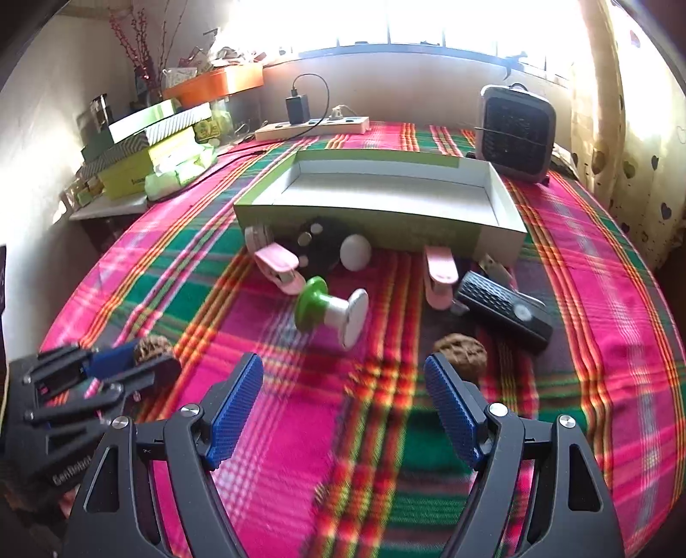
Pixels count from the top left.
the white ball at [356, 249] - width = 21 millimeters
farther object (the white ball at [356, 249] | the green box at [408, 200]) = the green box
